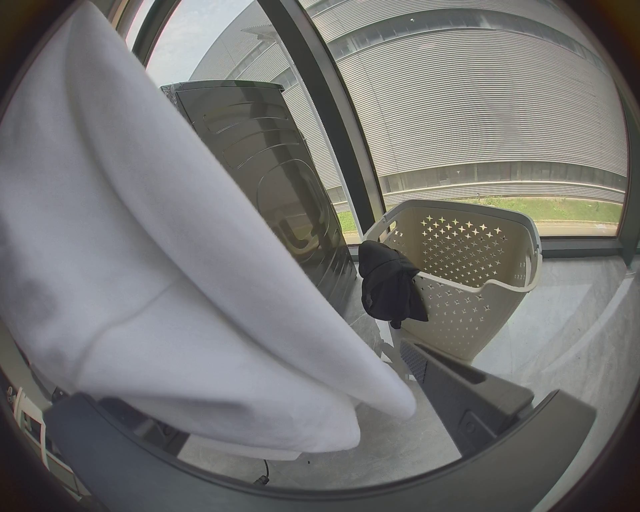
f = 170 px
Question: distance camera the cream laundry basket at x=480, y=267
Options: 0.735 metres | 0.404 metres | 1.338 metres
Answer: 0.404 metres

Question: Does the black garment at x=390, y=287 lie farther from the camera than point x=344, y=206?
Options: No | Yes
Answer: No

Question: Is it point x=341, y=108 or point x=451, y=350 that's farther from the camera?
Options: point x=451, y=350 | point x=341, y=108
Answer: point x=341, y=108

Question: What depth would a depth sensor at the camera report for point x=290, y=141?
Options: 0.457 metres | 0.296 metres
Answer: 0.457 metres

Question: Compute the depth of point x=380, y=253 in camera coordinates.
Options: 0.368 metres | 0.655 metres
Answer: 0.368 metres

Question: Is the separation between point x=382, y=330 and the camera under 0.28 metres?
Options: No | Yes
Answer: No

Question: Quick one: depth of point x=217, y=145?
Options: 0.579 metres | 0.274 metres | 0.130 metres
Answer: 0.274 metres

